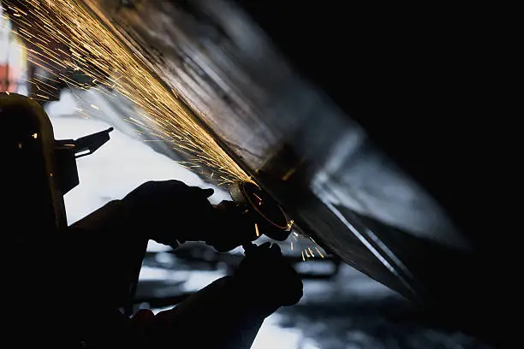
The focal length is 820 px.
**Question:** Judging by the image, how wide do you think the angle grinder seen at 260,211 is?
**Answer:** approx. 0.12 m

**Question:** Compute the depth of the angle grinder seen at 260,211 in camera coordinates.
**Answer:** approx. 1.35 m

